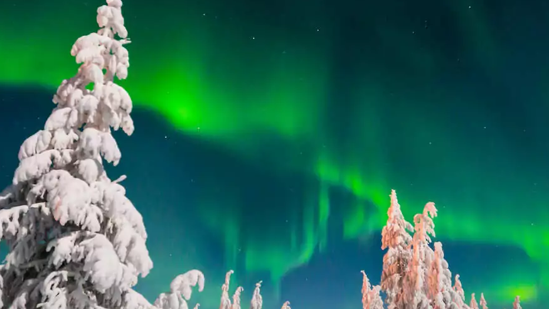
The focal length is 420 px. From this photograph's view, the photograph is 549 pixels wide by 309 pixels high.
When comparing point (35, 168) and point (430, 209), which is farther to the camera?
point (430, 209)

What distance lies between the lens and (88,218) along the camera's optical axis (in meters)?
9.28

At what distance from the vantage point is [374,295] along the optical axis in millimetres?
34001

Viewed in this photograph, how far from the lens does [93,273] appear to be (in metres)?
8.91

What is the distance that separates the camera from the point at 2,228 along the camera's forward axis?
9.30m

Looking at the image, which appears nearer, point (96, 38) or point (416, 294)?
point (96, 38)

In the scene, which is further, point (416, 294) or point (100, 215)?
point (416, 294)

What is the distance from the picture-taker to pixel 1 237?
30.6 feet

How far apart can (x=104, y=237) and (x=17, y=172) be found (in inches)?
98.2

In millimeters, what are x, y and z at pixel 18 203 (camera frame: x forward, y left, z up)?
(9985, 6213, -1167)

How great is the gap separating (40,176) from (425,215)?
24.8 meters

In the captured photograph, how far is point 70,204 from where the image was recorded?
9.03 metres

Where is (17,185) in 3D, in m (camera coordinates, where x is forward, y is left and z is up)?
(10.02, 6.29, -0.75)

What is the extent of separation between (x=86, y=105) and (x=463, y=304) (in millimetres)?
37514

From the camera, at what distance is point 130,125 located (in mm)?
10866

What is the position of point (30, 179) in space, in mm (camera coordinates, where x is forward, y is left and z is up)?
(9932, 5906, -588)

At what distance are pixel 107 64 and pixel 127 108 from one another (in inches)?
52.0

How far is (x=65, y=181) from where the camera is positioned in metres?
9.28

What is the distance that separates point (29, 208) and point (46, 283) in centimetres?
179

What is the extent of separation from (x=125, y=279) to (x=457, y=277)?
51920 millimetres

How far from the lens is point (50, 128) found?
9747mm
